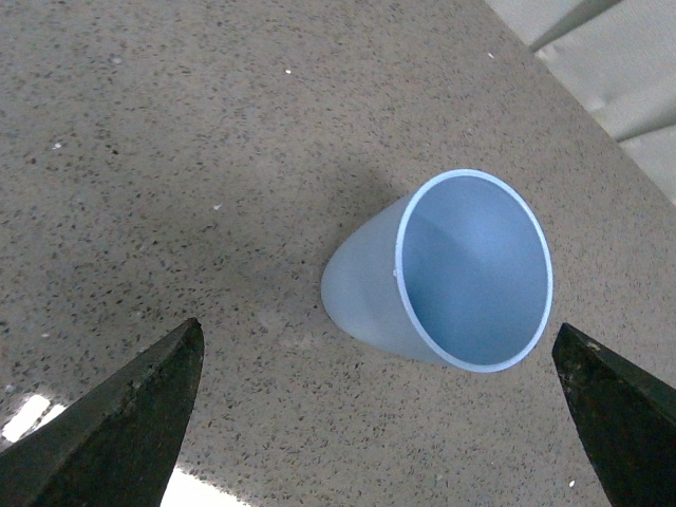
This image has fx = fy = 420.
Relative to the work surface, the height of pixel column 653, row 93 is 4.7 cm.
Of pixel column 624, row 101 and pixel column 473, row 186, pixel column 624, row 101 is lower.
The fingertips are 13.6 cm off the work surface.
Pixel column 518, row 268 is 9.3 cm above the work surface.
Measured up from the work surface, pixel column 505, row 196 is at 10.4 cm.
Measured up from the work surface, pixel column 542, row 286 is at 10.4 cm.
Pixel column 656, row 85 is 5.2 cm above the work surface.
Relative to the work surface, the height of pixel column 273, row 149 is 0.0 cm.
